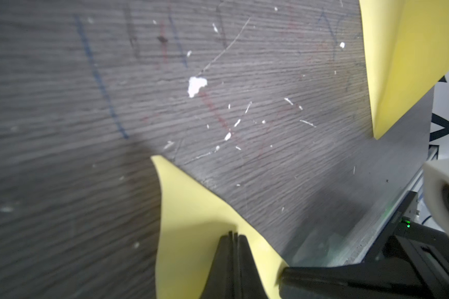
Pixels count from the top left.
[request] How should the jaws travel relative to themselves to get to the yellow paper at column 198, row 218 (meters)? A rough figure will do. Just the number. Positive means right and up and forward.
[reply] -0.01, +0.02, +0.00
